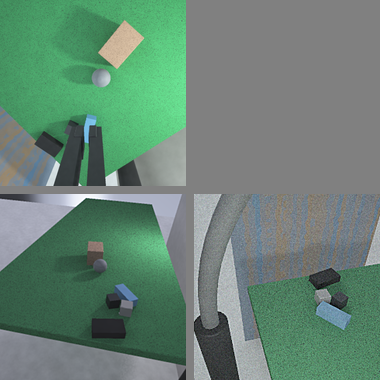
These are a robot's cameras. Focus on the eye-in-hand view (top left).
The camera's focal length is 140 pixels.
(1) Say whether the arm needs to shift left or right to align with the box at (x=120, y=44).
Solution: The answer is right.
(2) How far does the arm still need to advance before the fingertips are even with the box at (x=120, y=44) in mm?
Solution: About 251 mm along the axis.
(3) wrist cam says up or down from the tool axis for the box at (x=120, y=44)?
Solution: Shift up.
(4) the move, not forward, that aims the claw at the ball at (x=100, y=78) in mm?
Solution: You'd go 24 mm to the right and 8 mm up.
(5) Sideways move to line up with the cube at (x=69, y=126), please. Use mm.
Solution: Roughly 76 mm to the left.
